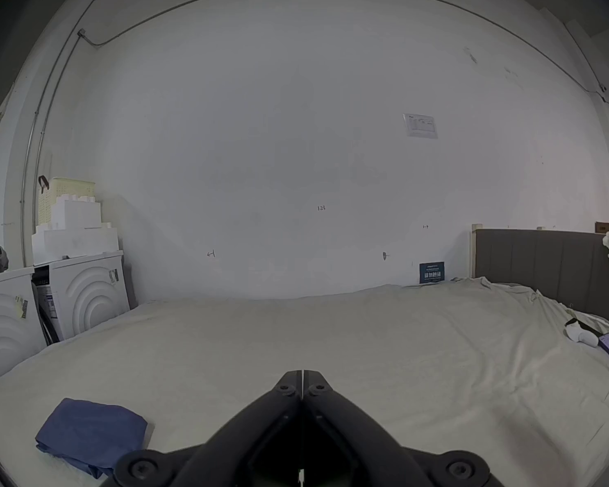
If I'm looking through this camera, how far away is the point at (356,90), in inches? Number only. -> 48.1
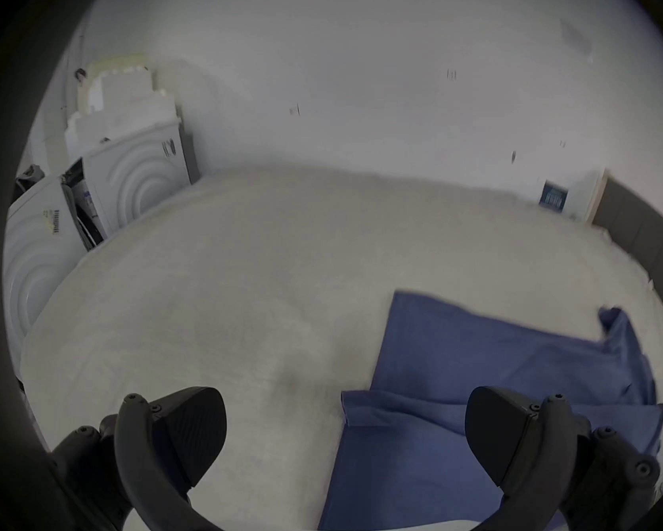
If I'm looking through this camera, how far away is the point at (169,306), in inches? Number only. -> 12.0
